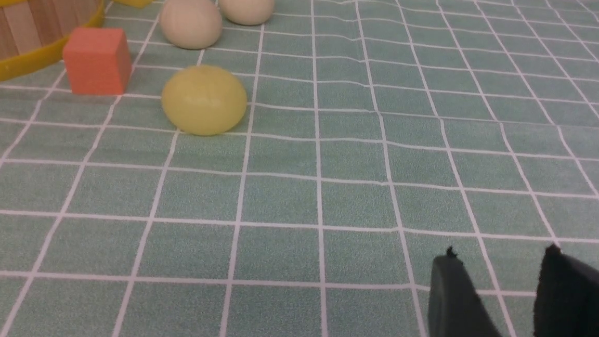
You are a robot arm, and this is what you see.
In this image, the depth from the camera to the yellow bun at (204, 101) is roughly 30.8 cm.
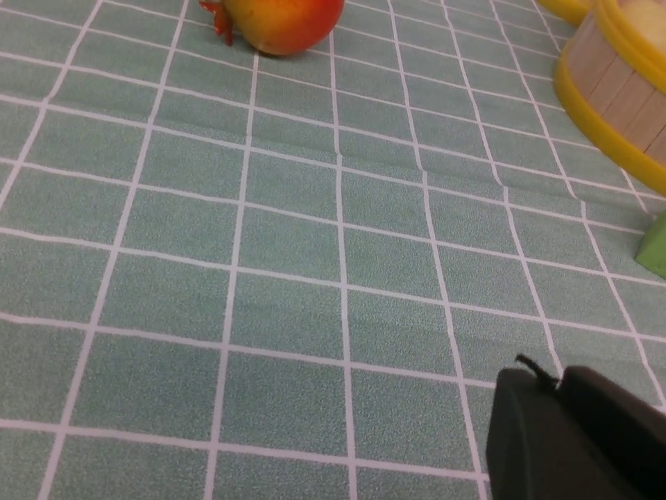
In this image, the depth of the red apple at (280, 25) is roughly 35.2 cm.
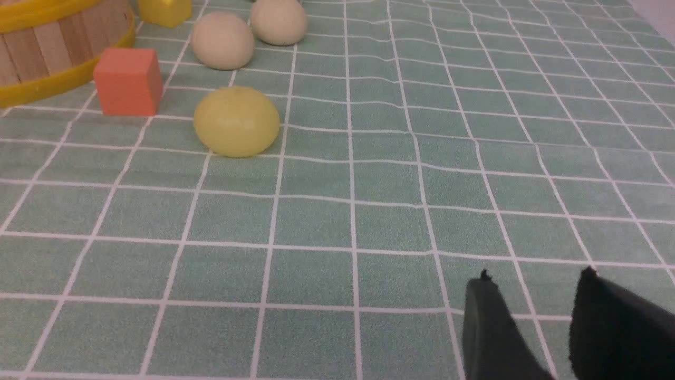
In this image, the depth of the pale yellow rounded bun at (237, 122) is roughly 30.5 cm.
